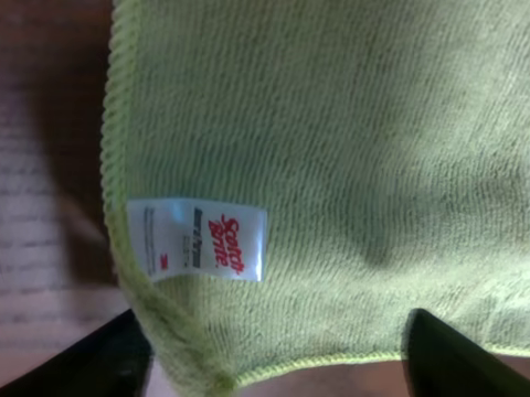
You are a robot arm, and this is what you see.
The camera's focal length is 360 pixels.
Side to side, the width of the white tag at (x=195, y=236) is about 2cm.
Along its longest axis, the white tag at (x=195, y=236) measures 4cm.
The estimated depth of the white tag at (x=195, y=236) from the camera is 10cm.
